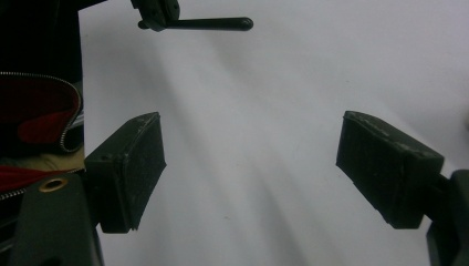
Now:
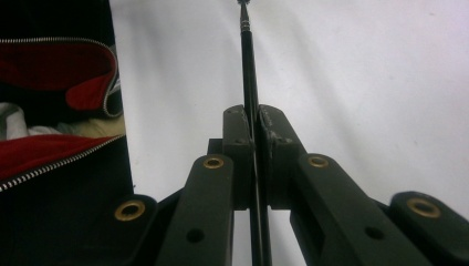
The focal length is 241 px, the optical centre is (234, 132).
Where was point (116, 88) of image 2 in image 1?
[76, 124]
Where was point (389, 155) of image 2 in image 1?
[321, 185]
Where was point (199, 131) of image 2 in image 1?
hidden
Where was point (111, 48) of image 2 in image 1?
[75, 85]
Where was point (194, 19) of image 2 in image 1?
[161, 67]
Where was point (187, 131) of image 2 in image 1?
hidden
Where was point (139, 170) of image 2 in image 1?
hidden
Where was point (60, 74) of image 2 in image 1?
[15, 107]
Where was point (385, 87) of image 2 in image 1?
[316, 130]
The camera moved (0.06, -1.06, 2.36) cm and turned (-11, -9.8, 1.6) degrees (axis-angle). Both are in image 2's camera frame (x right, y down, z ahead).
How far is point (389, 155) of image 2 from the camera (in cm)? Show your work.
Match in image 1: (321, 185)
Lens distortion: small
Without the rotation = (321, 185) rotated by (11, 9.8, -1.6) degrees = (369, 137)
Disparity in x = 369 − 389 = -20 px
Pixels from centre = 369 − 234 = 135 px
Depth = (focal length × move right − pixels from centre × move ahead) ÷ disparity = (241 × 0.06 − 135 × 2.36) ÷ (-20) = (14.46 − 318.6) ÷ (-20) = -304.14 ÷ (-20) = 15.2 cm
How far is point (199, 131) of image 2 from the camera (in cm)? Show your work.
Match in image 1: hidden, so can't triangulate
Depth by eye ≈ 19.1 cm
